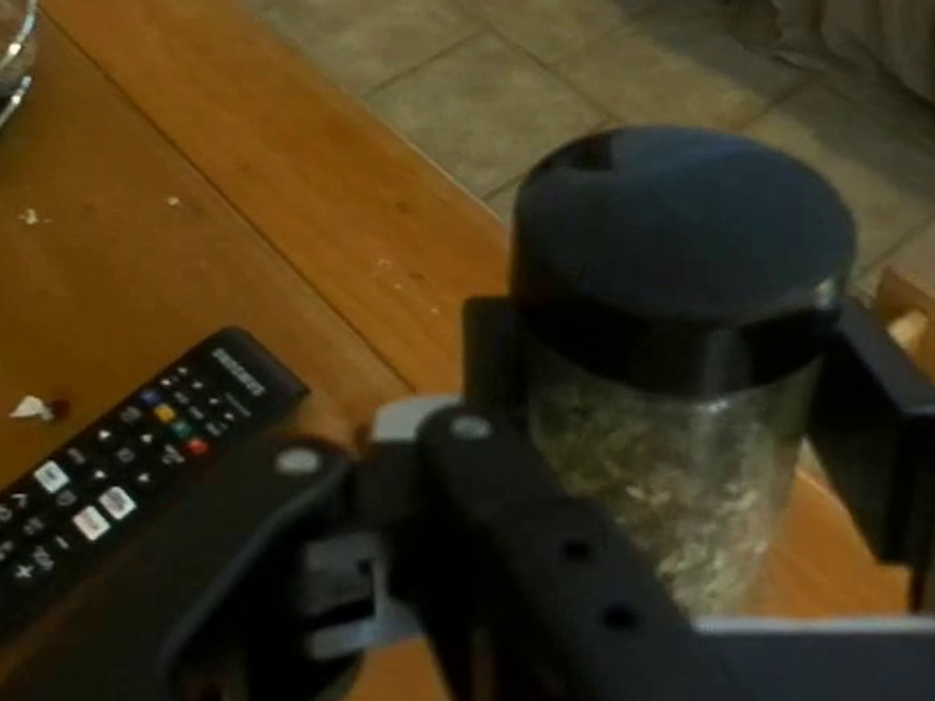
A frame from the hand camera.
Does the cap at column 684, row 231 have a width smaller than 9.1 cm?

Yes.

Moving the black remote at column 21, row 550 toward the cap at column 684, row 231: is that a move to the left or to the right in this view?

Right.

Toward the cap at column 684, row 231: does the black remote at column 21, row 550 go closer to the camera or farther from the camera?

Closer.

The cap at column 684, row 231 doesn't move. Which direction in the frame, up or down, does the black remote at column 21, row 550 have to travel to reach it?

Up.

